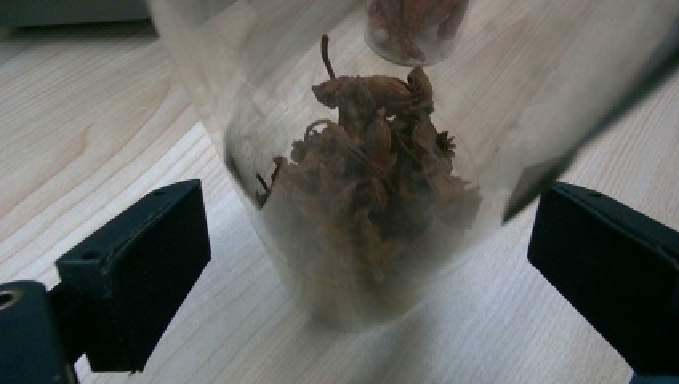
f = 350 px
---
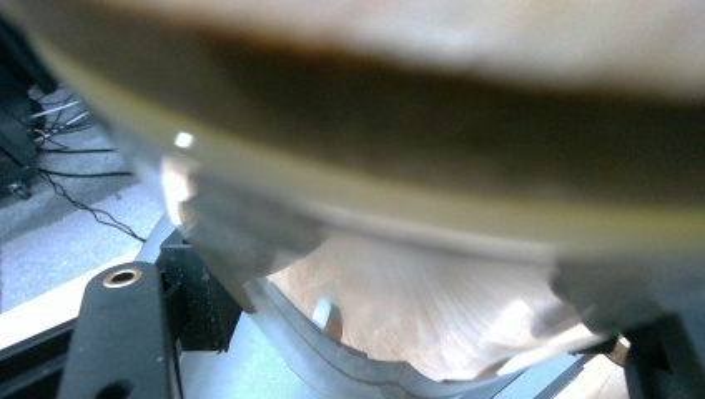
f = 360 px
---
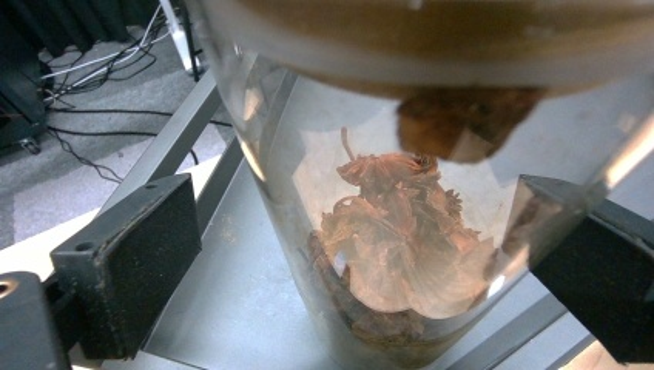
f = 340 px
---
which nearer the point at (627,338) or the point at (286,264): the point at (627,338)
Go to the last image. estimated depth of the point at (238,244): 18.1 centimetres
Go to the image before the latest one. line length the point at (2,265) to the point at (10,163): 34.3 centimetres
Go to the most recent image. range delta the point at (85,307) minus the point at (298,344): -9.1 centimetres
